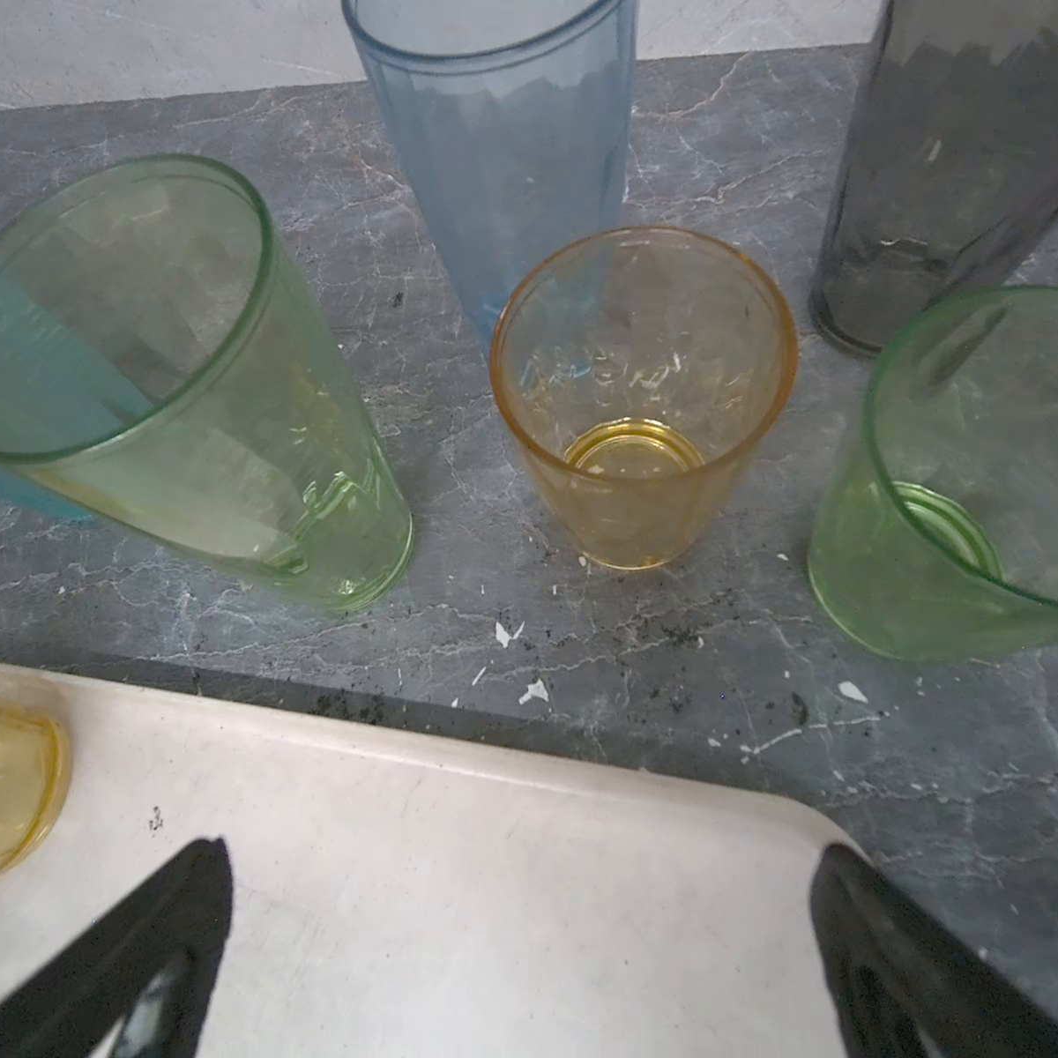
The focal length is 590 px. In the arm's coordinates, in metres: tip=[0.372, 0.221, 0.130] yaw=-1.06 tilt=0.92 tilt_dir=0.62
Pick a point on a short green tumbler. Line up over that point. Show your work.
Short green tumbler: at (112, 387)
Where the gripper would land: (579, 854)
Error right in the image ≈ -0.120 m
Error up in the image ≈ 0.111 m
Image right, in the arm's axes = (cos(yaw), sin(yaw)) = (cos(-1.06), sin(-1.06)) = (0.489, -0.872)
Image up, in the arm's axes = (-sin(yaw), cos(yaw)) = (0.872, 0.489)
Move = error right × image right + error up × image up = -0.120 × (0.489, -0.872) + 0.111 × (0.872, 0.489) = (0.038, 0.159) m
Target = tip + move = (0.372, 0.221) + (0.038, 0.159) = (0.410, 0.380) m
Distance to move = √(0.038² + 0.159²) = 0.163 m
Lined up before moving (within 0.02 m)? 0.163 ≥ 0.02, so no
